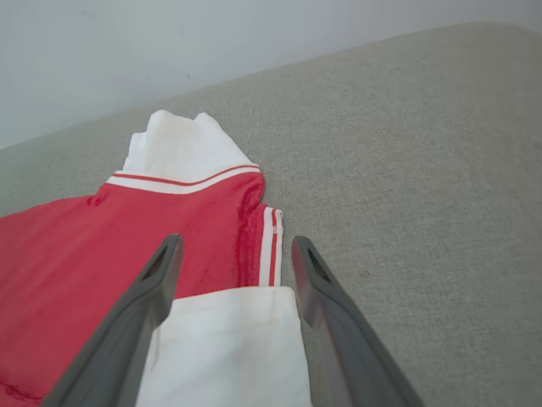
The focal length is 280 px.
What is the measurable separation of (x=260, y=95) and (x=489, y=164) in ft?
0.760

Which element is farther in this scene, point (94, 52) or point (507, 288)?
point (94, 52)

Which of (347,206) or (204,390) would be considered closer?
(204,390)

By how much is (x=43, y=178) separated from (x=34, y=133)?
533 mm

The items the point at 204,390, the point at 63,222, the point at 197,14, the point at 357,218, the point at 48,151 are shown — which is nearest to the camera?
the point at 204,390

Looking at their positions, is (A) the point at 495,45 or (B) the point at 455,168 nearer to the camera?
(B) the point at 455,168

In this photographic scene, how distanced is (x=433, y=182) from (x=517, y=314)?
0.097 metres

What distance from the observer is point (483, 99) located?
0.263 metres

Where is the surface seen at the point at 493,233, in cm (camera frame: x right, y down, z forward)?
(14.2, 1.9, 19.1)

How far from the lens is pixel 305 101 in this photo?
0.307 metres

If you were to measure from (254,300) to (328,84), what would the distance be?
9.94 inches

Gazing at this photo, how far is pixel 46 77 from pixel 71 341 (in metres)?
0.656

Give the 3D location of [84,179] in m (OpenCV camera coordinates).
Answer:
(-0.215, -0.027, 0.297)

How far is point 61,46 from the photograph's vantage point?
52.3cm

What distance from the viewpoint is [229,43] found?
57.7 cm

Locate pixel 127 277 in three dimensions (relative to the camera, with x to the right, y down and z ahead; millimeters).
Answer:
(-116, 61, 213)

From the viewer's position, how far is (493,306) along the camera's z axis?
16.6 centimetres

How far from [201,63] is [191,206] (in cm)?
48.9

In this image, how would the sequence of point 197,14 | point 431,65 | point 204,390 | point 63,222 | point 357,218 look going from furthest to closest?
1. point 197,14
2. point 431,65
3. point 63,222
4. point 357,218
5. point 204,390

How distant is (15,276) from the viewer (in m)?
0.233

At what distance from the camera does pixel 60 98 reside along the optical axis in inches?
24.22

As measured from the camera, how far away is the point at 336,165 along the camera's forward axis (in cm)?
24.1

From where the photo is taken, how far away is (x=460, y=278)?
6.97 inches
